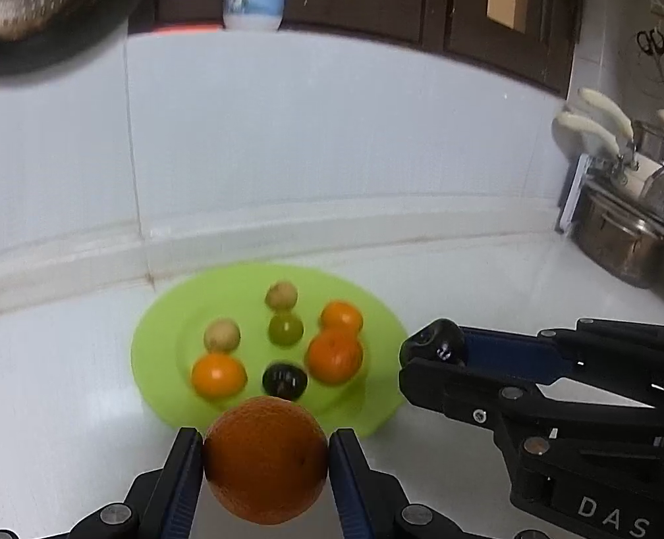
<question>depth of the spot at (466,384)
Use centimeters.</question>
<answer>12.8</answer>
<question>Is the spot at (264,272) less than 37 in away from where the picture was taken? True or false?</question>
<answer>True.</answer>
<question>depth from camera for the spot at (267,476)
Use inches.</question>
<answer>3.8</answer>
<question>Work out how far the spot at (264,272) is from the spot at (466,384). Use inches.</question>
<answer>11.2</answer>
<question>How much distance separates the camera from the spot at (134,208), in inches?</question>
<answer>14.1</answer>
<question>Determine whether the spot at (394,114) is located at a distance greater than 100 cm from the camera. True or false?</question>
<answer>False.</answer>
